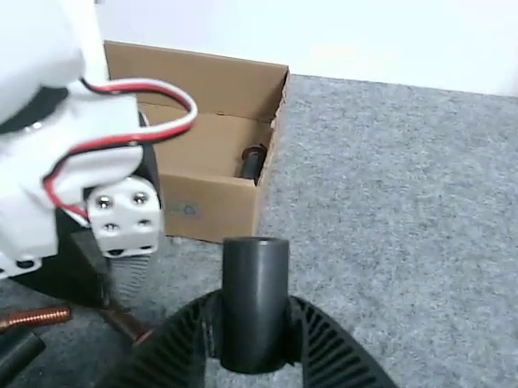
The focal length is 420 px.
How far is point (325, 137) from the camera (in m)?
0.354
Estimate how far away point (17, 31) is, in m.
0.092
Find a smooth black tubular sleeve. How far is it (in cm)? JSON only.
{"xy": [253, 261], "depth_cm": 12.1}
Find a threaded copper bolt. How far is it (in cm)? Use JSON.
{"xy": [48, 315], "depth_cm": 21.4}
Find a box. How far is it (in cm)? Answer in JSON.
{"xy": [212, 206], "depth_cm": 24.0}
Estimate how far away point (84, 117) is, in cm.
11.8
